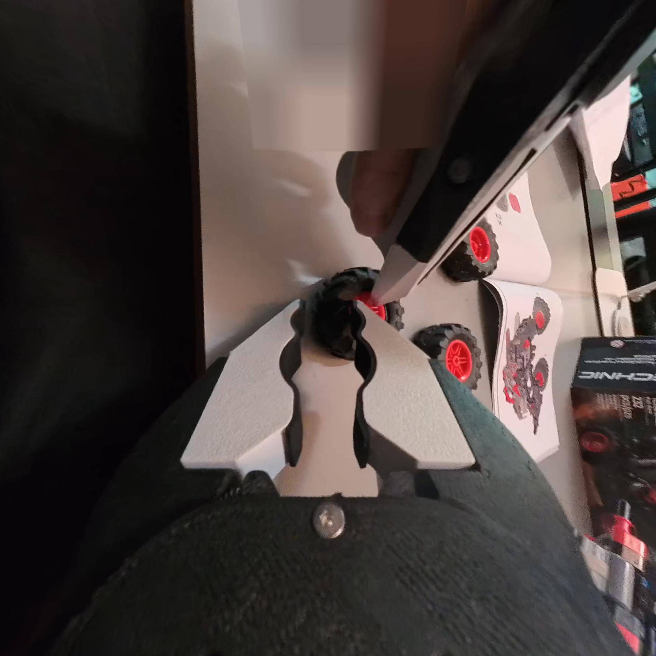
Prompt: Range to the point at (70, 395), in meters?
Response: Around 0.108 meters.

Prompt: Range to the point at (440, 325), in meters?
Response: Around 0.201 meters.

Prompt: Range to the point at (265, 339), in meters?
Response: Around 0.102 meters.

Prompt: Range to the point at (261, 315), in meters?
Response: Around 0.150 meters.

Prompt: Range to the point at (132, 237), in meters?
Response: Around 0.123 meters.

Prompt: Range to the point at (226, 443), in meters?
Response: Around 0.067 meters.

